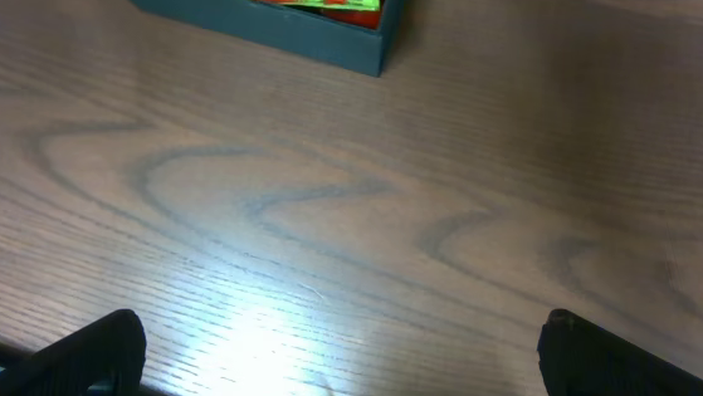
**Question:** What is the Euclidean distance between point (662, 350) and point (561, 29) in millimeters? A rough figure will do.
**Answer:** 251 millimetres

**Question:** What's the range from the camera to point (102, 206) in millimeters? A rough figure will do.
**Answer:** 320 millimetres

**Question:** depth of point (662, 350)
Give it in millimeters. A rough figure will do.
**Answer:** 305 millimetres

